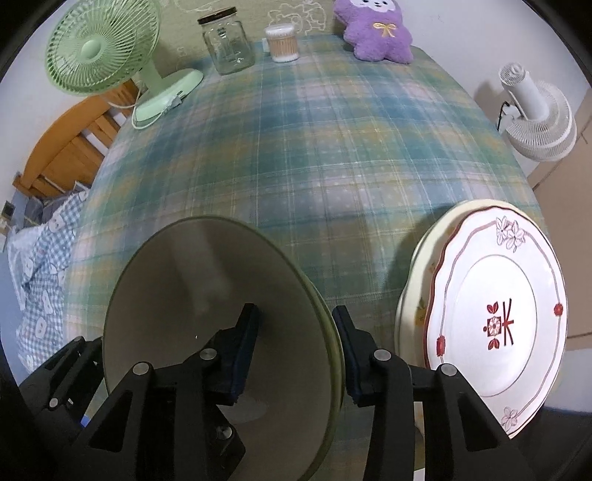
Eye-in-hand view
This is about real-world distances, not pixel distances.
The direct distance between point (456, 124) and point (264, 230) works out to 0.295 m.
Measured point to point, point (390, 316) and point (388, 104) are 0.264 m apart.
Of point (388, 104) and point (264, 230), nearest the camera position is point (264, 230).
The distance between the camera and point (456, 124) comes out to 0.216 m.
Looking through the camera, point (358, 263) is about 0.177 m away.
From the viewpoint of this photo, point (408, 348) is 0.112 m away.
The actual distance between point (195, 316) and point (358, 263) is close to 0.125 m.
